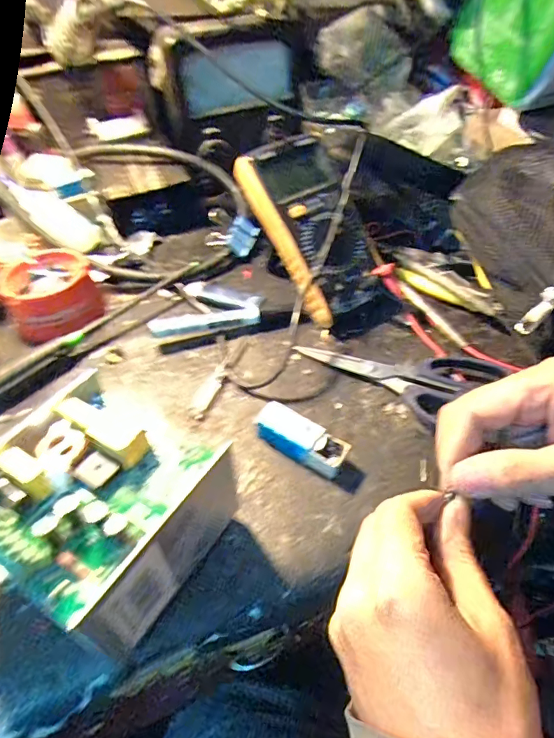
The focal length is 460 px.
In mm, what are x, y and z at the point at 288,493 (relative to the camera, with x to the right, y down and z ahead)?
(8, 86, 319)

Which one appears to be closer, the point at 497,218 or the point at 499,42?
the point at 497,218

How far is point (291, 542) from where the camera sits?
29.7cm

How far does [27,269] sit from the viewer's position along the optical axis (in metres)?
0.448

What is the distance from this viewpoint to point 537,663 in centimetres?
35.0

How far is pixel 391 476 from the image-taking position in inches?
12.72

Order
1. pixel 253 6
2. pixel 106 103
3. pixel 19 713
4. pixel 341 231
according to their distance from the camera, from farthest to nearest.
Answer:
pixel 106 103 → pixel 253 6 → pixel 341 231 → pixel 19 713

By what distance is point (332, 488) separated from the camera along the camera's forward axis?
0.319 meters

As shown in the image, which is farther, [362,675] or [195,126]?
[195,126]

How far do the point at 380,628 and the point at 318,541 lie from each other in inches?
5.23

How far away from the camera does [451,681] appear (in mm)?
153

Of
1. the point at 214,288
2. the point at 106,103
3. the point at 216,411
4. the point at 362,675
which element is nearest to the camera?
the point at 362,675

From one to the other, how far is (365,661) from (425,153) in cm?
44.1

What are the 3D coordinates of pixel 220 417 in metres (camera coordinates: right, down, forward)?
(-0.045, 0.038, 0.366)

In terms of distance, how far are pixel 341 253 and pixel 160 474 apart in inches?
10.29

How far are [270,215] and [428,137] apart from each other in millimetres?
176

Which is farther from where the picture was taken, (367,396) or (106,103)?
(106,103)

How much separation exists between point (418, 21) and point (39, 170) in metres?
0.477

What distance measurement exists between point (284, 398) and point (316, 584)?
0.472 ft

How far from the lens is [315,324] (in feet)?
1.407

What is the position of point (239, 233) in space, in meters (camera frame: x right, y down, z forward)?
(-0.041, -0.149, 0.508)

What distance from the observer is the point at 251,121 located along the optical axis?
577 mm

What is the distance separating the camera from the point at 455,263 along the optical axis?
46.4 centimetres
